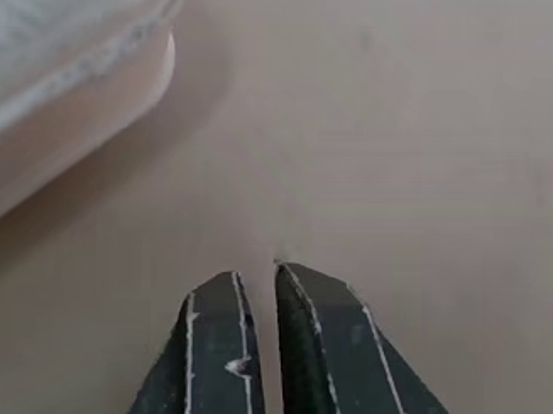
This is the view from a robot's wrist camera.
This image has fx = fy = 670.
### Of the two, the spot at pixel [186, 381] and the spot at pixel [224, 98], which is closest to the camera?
spot at pixel [186, 381]

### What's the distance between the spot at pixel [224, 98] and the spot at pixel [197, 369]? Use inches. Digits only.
2.6

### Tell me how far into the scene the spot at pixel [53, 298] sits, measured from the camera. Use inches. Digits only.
3.9

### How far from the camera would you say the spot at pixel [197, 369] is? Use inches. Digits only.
2.7

